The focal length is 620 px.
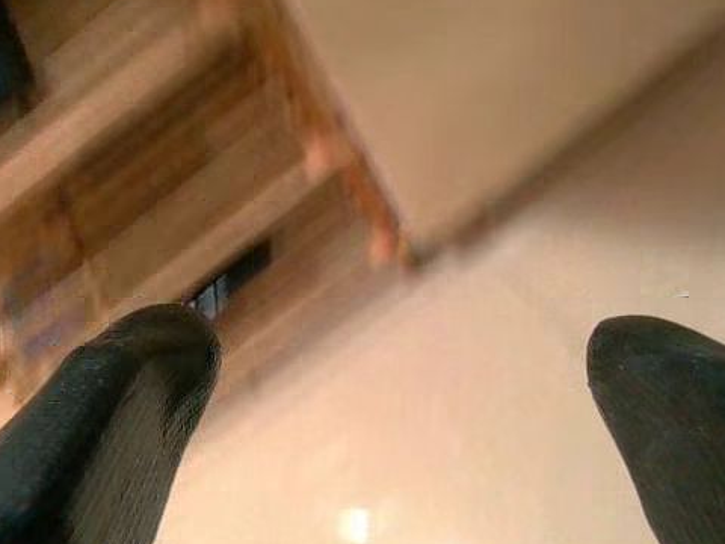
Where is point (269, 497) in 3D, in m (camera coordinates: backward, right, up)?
(-0.779, -0.118, -0.289)

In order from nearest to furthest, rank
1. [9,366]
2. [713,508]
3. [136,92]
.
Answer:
[713,508] → [136,92] → [9,366]

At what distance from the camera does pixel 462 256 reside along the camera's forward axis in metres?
0.840

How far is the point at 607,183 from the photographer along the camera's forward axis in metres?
0.840

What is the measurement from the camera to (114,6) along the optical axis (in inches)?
17.30

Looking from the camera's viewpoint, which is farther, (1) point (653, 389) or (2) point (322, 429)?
(2) point (322, 429)

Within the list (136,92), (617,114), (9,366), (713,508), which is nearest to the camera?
(713,508)

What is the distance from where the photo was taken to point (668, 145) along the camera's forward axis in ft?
2.768

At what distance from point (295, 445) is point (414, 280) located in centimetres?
27.2

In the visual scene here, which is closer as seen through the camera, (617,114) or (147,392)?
(147,392)

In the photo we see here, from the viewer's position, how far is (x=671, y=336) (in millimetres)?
84

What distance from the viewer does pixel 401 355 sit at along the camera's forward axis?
800 mm

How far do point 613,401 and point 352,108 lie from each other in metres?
0.463

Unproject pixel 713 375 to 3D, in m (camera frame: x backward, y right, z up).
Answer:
(-0.071, 0.041, -0.012)

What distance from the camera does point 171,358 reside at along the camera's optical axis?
0.081 m

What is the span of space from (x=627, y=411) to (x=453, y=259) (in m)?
0.758

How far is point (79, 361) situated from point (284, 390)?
2.598ft

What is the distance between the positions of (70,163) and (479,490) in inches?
20.70

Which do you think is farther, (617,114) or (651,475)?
(617,114)

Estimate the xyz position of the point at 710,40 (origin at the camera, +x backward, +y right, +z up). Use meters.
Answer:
(-0.832, 0.475, 0.317)

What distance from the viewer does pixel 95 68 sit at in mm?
438

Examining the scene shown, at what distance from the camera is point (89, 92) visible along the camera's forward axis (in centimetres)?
43.5
